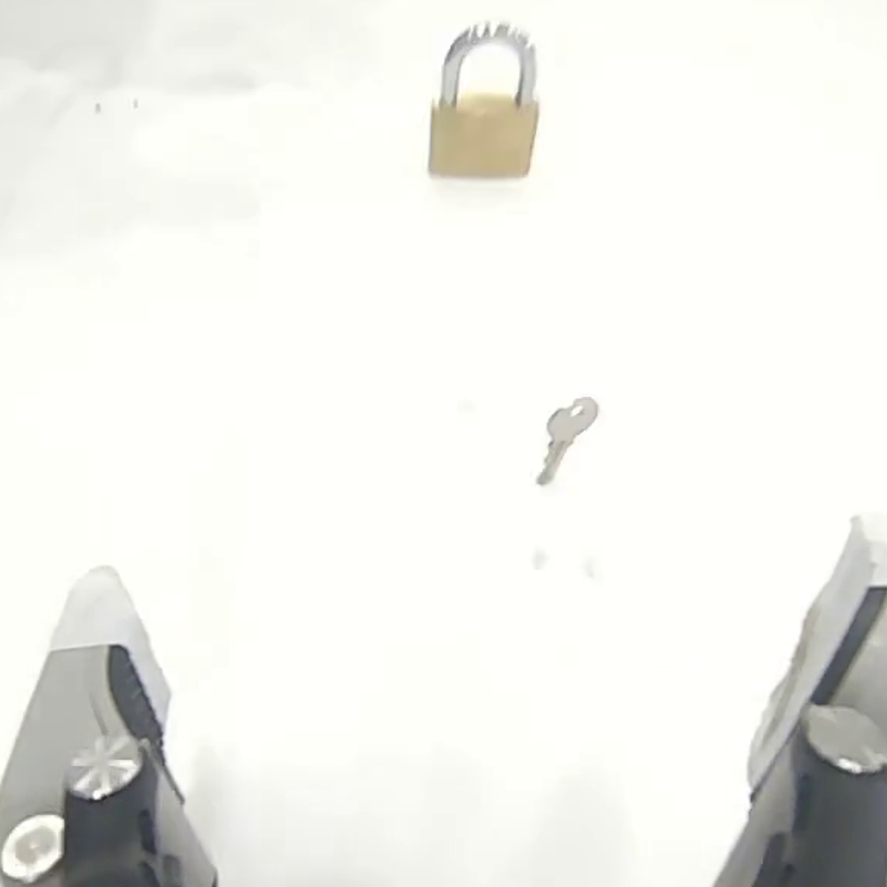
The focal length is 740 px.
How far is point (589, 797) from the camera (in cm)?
21.3
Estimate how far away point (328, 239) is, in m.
0.297
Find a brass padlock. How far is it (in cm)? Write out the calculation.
Position in the image: (483, 134)
Endpoints: (438, 101), (536, 101)
Size in the image = 536 - 438 = 98 px
True size ≈ 4.0 cm
Depth = focal length * true size / size in the image = 740 * 4.0 / 98 = 30.2 cm
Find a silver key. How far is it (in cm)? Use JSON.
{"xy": [578, 415], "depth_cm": 24.7}
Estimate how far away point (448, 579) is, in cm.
23.8
